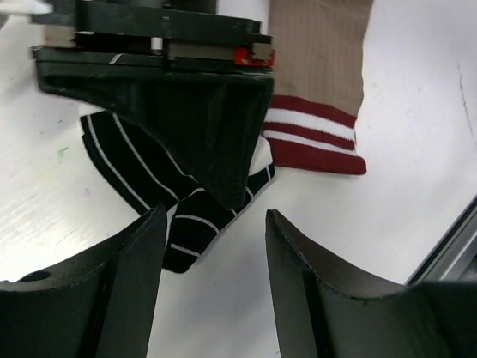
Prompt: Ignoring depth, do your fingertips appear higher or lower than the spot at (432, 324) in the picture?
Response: The fingertips are higher in the picture.

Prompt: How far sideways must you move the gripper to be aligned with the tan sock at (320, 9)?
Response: That's 7.8 centimeters right.

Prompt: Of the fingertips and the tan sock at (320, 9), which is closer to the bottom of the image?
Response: The fingertips are closer to the bottom edge than the tan sock at (320, 9).

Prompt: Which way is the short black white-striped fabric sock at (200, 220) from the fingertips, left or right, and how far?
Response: 1.1 centimeters left or so.

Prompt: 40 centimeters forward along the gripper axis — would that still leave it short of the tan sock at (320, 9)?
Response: no

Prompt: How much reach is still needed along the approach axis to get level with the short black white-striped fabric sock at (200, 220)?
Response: 2.4 centimeters or so.

